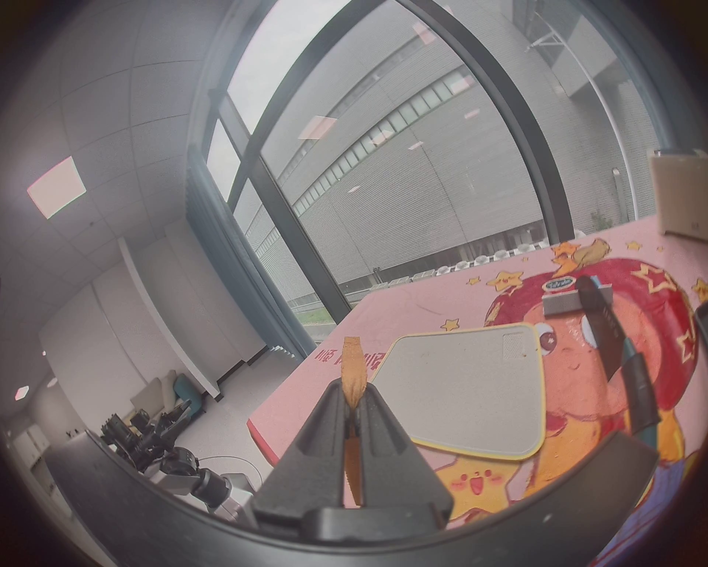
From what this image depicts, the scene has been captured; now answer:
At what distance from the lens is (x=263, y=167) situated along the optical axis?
1274 mm

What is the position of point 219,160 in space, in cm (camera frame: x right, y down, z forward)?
(-147.2, -135.5, 160.7)

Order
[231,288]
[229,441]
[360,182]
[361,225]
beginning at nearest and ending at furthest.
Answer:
[360,182], [361,225], [229,441], [231,288]

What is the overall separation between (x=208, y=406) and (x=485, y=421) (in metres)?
3.72

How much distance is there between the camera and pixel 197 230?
2.42 meters

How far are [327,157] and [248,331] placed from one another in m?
3.12

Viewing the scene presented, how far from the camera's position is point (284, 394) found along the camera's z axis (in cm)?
40.0

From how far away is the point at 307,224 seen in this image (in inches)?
54.32

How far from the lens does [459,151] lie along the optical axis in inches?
24.82

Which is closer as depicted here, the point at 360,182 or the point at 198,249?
the point at 360,182

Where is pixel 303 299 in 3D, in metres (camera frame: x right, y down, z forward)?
(-0.530, 0.167, 1.966)

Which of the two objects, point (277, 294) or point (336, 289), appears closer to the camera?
point (336, 289)

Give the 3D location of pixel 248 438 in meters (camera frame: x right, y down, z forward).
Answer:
(-1.006, 1.479, 1.363)

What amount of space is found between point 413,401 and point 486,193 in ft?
2.75

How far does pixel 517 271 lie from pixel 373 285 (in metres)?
1.01

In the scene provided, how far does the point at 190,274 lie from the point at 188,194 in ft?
4.37

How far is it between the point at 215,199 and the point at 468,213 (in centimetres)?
220.6

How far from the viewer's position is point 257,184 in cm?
123.7

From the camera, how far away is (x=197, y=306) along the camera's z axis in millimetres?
2656

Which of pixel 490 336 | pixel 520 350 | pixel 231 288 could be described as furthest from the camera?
pixel 231 288

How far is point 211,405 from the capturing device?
7.320ft

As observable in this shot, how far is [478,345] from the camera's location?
0.806ft
